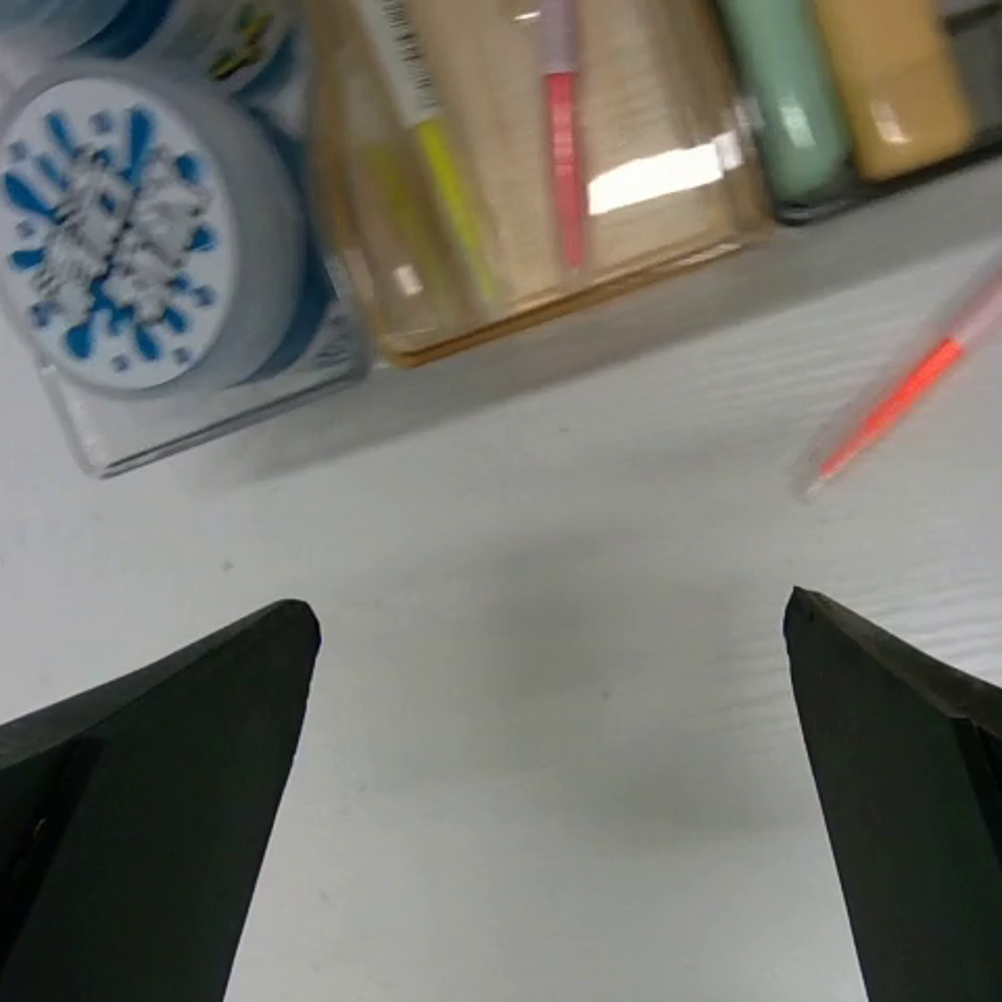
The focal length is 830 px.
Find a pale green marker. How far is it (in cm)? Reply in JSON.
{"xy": [775, 32], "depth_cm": 17.5}
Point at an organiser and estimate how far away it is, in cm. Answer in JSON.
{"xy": [464, 241], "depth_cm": 21.1}
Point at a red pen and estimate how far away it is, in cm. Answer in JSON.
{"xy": [554, 46], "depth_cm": 20.5}
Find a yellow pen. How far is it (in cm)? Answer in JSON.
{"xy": [410, 82], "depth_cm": 19.3}
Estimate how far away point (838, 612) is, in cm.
12.9
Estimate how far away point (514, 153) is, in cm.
21.3
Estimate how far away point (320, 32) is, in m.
0.171
